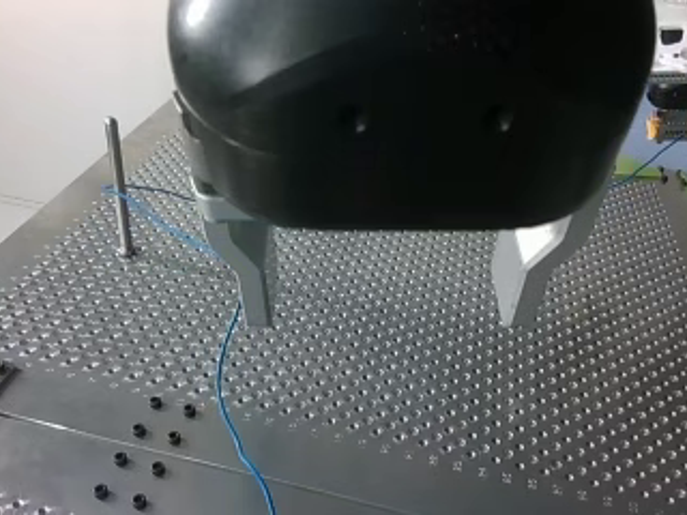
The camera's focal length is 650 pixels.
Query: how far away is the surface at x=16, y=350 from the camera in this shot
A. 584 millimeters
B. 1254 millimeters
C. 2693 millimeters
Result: A. 584 millimeters
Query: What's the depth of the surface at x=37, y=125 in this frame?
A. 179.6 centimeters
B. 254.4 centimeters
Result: A. 179.6 centimeters
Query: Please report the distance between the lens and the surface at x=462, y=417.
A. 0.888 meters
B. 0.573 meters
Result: B. 0.573 meters
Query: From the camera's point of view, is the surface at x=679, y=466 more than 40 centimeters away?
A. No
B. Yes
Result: B. Yes
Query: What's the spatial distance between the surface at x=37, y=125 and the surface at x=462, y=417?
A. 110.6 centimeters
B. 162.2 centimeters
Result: B. 162.2 centimeters
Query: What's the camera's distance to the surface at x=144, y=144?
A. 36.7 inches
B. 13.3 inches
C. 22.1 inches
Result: A. 36.7 inches
